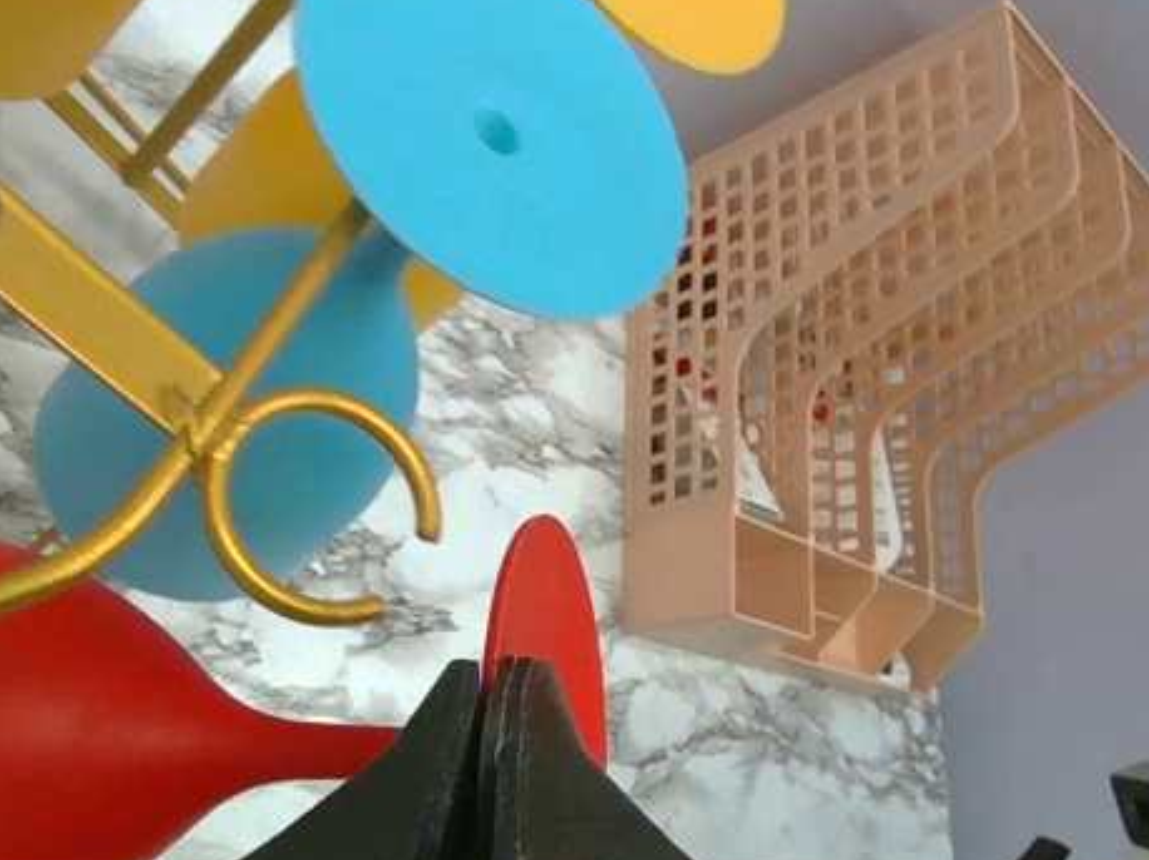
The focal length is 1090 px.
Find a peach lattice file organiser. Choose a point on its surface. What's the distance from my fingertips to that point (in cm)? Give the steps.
Where the fingertips would meet: at (490, 682), depth ≈ 14.9 cm
Peach lattice file organiser: at (884, 206), depth ≈ 62.0 cm
Ahead = object depth - fingertip depth = 62.0 - 14.9 = 47.1 cm
Right of the fingertips ≈ 20.2 cm
Down from the fingertips ≈ -21.2 cm
Distance = √(ahead² + right² + down²) = √(47.1² + 20.2² + (-21.2)²) = 55.5 cm
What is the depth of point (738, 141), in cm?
71.3
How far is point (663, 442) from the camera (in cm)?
70.8
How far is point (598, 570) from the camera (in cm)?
68.6
